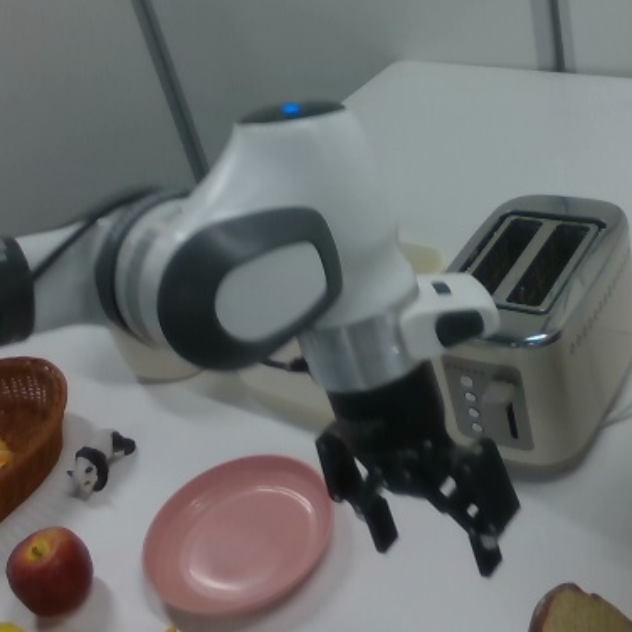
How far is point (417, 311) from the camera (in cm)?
64.4
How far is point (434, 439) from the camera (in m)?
0.681
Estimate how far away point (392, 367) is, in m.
0.646
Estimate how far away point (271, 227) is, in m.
0.576
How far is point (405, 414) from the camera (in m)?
0.665
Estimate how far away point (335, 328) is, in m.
0.633
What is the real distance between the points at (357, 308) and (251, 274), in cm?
9.0
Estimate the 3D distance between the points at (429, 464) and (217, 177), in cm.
24.6
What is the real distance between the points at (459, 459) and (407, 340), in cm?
9.7
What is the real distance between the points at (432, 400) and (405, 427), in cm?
2.7
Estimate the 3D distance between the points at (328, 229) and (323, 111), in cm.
7.0
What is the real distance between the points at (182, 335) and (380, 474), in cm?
21.3
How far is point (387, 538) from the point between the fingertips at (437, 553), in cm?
4.4
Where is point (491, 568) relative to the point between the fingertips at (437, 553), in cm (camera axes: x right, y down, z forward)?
3.5, 0.0, -3.4
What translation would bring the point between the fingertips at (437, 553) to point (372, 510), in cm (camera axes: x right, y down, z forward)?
-4.8, -2.9, 1.2
